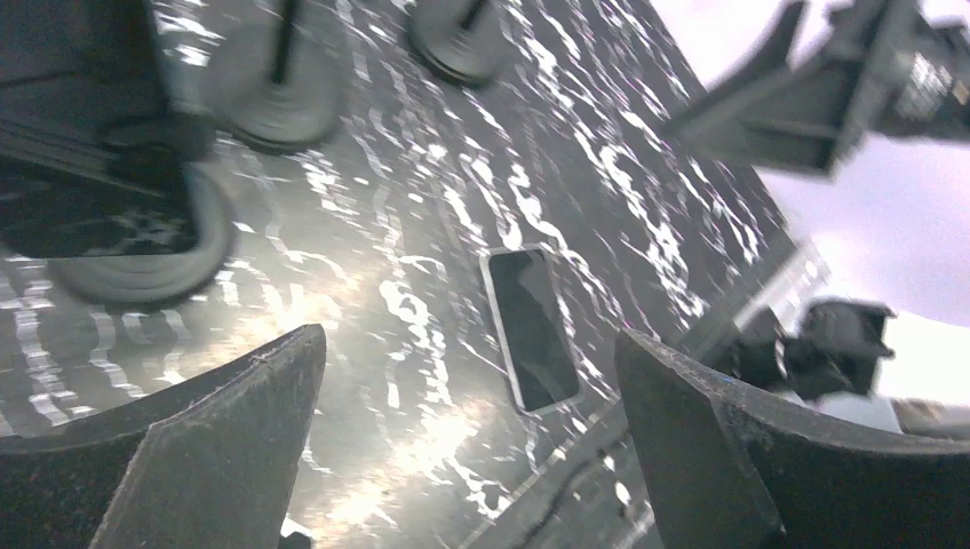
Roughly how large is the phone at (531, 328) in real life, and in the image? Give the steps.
True size ~ 15.1 cm
Endpoints: (512, 251), (551, 409)
Size in pixels = sqrt((551 - 512)**2 + (409 - 251)**2) = 163 px
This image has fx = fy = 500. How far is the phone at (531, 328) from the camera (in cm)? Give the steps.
Distance = focal length * true size / size in pixels = 500 * 15.1 / 163 = 46.3 cm
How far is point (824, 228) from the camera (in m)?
0.71
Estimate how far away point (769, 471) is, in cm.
7.2
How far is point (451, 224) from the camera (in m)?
0.46
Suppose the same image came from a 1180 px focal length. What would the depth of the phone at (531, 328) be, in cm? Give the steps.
Distance = focal length * true size / size in pixels = 1180 * 15.1 / 163 = 109.3 cm
